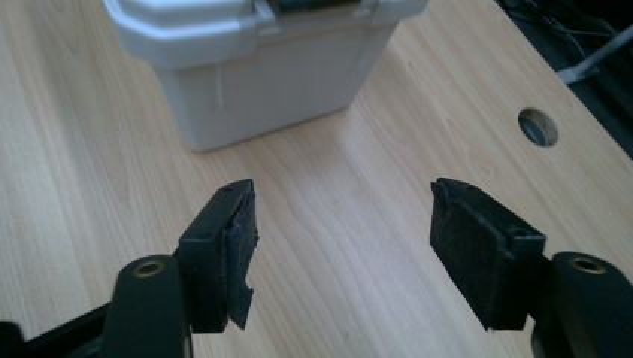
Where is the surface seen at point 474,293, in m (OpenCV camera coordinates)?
(0.039, 0.028, 0.079)

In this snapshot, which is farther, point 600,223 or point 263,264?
point 600,223

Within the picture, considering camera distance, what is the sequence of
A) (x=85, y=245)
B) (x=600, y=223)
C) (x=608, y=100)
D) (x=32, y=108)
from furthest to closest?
(x=608, y=100) → (x=600, y=223) → (x=32, y=108) → (x=85, y=245)

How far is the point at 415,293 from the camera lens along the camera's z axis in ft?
0.83

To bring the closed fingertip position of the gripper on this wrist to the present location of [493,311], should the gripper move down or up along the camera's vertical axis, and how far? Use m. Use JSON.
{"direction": "down", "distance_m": 0.023}

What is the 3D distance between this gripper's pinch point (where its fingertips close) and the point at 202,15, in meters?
0.11

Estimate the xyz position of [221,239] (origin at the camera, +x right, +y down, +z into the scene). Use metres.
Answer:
(-0.021, 0.014, 0.072)

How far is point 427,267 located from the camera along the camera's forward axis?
265mm

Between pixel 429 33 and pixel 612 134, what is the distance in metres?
1.42

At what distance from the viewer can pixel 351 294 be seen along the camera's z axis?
9.59 inches

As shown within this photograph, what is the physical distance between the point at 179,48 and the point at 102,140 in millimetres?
144

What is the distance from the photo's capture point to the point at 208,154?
26.2 cm

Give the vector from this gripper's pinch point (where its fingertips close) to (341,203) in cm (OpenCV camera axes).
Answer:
(1.2, 1.4, 15.8)

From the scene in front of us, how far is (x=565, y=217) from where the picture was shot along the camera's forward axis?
31.6 centimetres

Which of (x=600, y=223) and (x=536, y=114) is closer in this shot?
(x=600, y=223)

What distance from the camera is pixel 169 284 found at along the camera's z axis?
6.1cm

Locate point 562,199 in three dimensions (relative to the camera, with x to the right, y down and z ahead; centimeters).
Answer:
(24.8, 2.1, 32.4)

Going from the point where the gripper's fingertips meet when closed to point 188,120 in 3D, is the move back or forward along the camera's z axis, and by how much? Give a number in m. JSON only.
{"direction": "forward", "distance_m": 0.098}

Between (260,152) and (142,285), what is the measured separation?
216mm

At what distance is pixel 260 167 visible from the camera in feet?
0.88

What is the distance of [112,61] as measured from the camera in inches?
10.79

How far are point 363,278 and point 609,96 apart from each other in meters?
1.74

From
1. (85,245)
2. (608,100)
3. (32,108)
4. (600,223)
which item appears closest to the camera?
(85,245)

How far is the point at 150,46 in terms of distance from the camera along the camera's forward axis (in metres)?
0.15

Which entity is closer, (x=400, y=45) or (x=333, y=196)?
(x=333, y=196)

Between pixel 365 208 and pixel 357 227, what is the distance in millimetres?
19

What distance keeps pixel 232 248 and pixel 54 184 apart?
0.23 m
